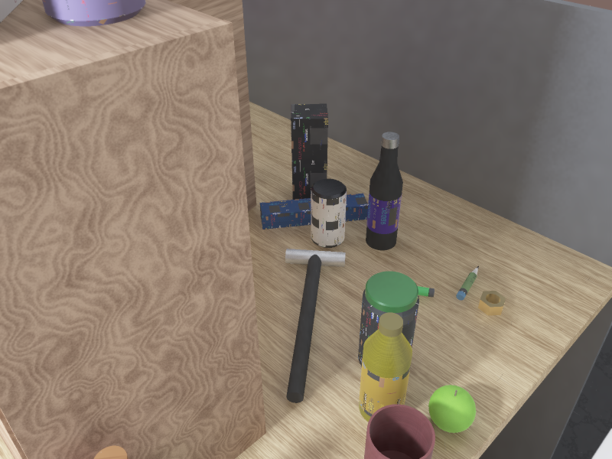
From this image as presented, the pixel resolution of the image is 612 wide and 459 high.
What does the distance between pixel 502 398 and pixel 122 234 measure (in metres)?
0.62

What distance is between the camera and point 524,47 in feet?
3.28

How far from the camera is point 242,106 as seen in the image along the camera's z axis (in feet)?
3.51

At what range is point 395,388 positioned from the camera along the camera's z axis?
750 millimetres

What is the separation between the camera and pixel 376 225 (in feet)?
3.52

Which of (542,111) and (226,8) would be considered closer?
(226,8)

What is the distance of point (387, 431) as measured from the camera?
73.7 centimetres

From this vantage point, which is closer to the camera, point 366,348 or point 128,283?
point 128,283

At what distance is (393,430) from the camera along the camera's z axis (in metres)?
0.74

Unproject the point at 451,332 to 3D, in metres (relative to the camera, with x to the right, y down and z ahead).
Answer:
(0.238, 0.168, 0.937)

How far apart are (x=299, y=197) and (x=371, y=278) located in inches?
17.78

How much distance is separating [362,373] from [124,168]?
46.1cm

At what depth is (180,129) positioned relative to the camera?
46.4cm

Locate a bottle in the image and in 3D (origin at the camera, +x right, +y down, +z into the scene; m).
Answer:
[385,366], at (0.100, 0.174, 0.724)

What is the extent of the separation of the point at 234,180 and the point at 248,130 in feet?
1.96

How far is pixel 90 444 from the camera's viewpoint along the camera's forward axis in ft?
1.80

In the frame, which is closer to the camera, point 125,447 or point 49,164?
point 49,164

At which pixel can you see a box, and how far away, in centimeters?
(308, 147), 115.8 centimeters

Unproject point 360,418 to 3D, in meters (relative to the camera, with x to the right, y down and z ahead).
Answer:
(0.077, 0.267, 0.808)

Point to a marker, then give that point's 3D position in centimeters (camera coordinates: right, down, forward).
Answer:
[467,284], at (28.3, 9.7, 100.6)
